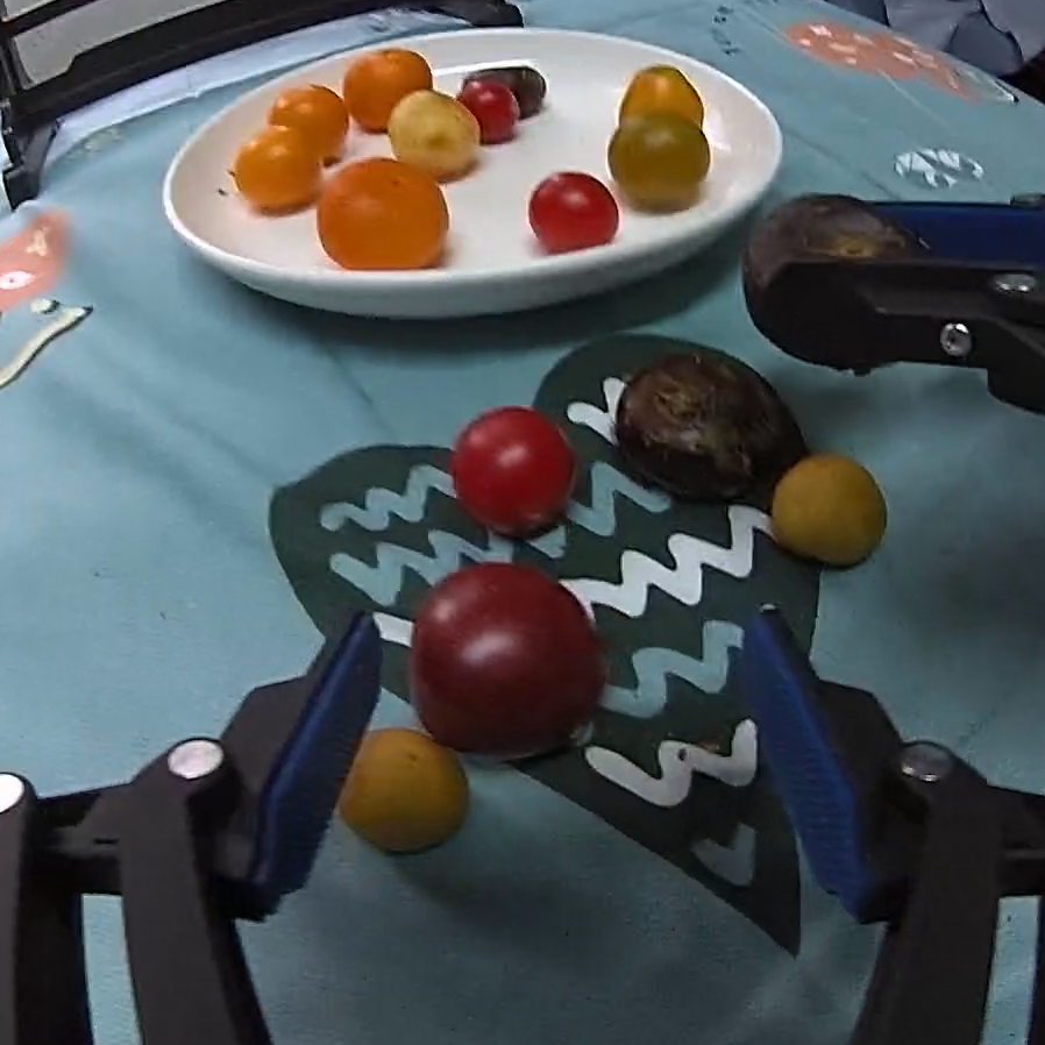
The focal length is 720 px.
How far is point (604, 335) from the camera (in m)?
0.23
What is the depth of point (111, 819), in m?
0.06
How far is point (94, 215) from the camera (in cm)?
28.8
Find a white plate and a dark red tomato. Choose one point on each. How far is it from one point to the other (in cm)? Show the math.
White plate: pixel (212, 214), depth ≈ 25.7 cm
Dark red tomato: pixel (503, 645), depth ≈ 12.2 cm
Offset in the image plane ≈ 18.2 cm
Depth offset = 25.7 - 12.2 = 13.5 cm
Distance = sqrt(offset in the image plane^2 + depth offset^2) = sqrt(18.2^2 + 13.5^2) = 22.7 cm
